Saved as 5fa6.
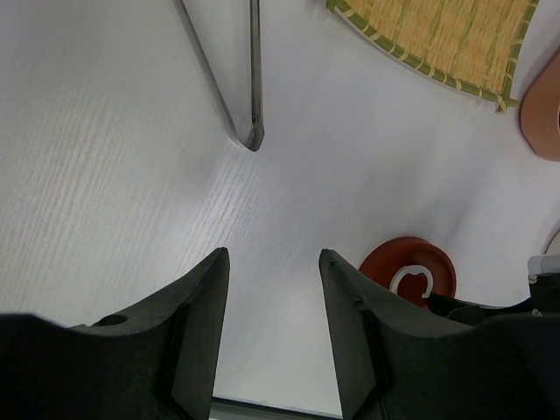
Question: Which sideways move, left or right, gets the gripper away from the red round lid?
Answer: left

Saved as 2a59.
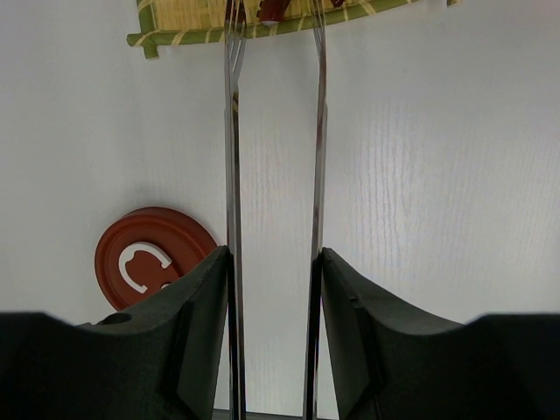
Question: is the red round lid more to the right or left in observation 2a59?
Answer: left

